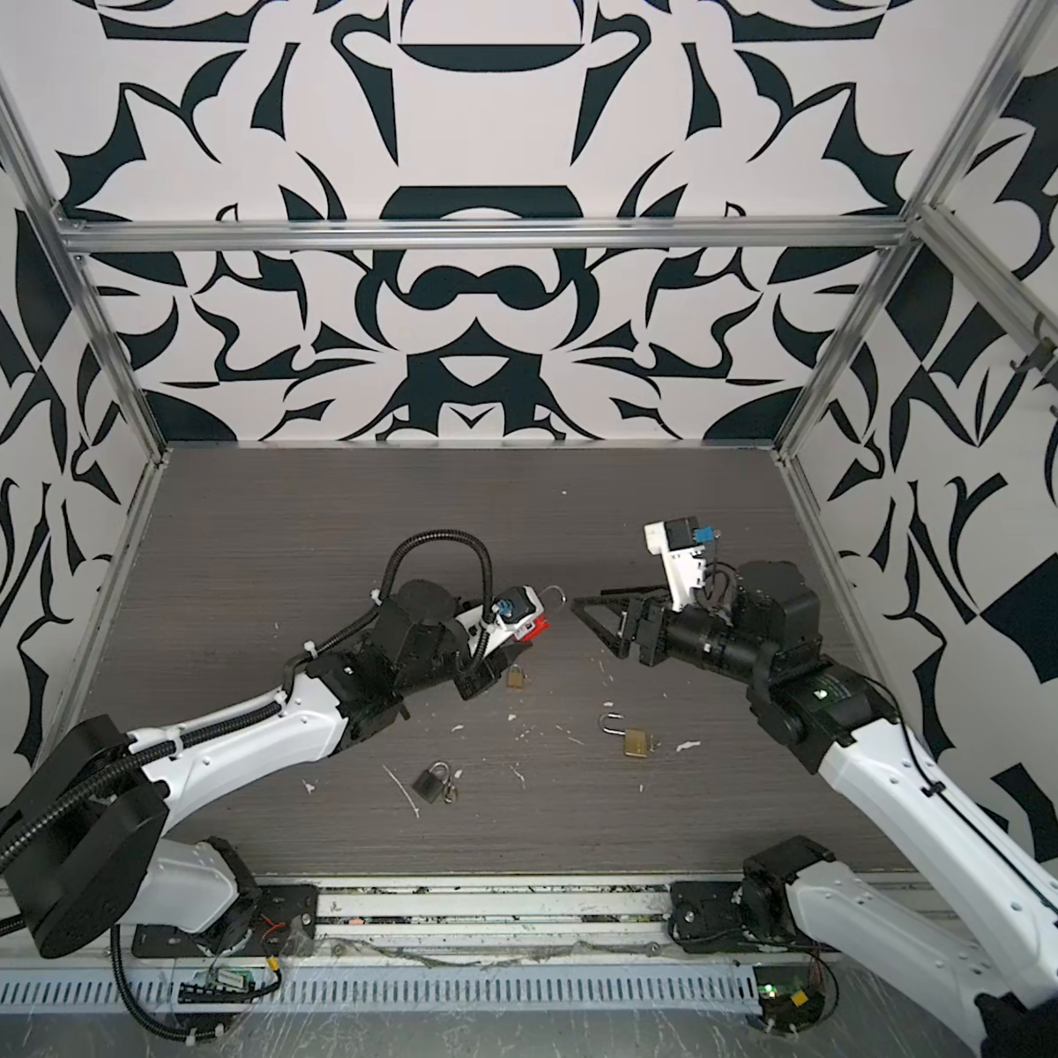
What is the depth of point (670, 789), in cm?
85.3
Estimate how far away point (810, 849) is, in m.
0.681
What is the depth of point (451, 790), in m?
0.851
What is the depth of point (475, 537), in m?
0.596
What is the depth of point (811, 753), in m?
0.550
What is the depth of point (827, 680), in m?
0.566
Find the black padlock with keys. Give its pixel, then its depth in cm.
(435, 784), 85.0 cm
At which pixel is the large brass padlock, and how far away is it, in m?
(636, 741), 0.882 m
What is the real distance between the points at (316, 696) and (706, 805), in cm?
56.1
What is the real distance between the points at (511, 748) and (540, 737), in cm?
4.1
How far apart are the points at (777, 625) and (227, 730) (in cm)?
44.7
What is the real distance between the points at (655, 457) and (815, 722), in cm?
79.2
